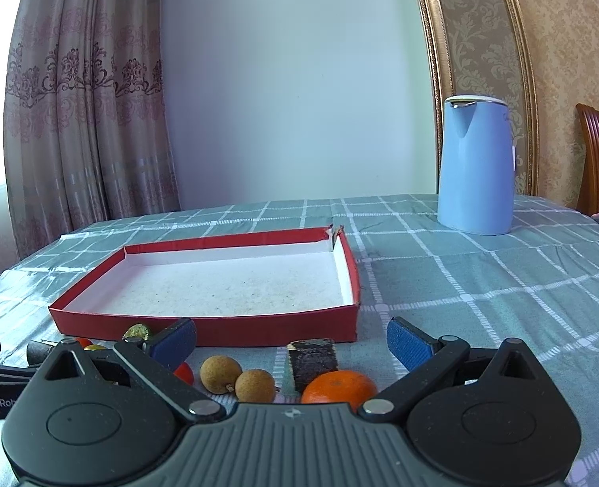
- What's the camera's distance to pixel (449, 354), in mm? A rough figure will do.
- Judging by eye, pixel (449, 354) is 77 mm from the camera.
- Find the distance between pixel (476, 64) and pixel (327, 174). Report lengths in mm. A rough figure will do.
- Measured point to point, pixel (476, 64) and pixel (327, 174) are 746 mm apart.
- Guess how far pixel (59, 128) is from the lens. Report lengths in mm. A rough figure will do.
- The image puts pixel (59, 128) at a depth of 749 mm.
